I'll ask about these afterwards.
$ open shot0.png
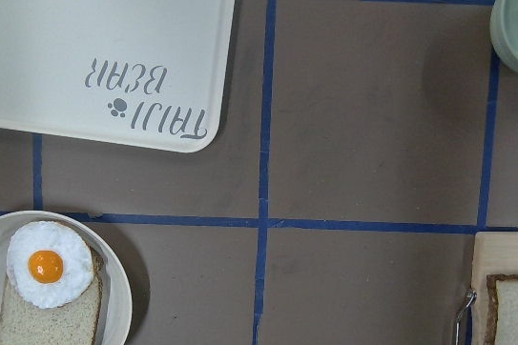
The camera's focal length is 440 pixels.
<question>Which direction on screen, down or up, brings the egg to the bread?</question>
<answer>down</answer>
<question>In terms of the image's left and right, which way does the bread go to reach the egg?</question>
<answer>left</answer>
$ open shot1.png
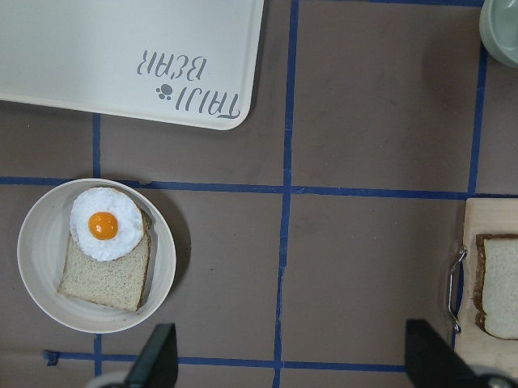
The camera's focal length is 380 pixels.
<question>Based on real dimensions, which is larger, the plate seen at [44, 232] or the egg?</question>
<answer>the plate</answer>
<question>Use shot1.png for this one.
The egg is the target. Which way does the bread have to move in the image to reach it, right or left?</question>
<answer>left</answer>
